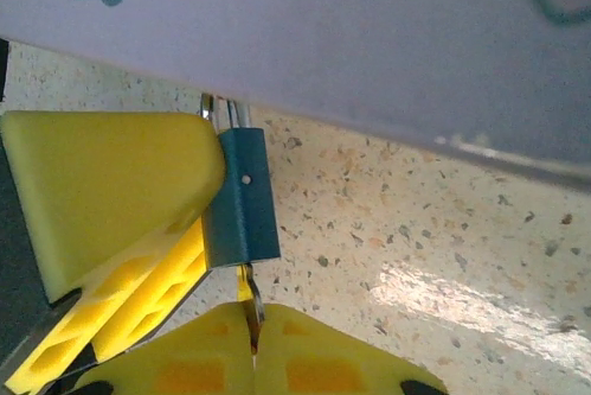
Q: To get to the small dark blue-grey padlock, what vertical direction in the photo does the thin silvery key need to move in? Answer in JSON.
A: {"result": "up"}
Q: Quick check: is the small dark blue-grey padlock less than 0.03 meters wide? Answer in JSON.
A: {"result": true}
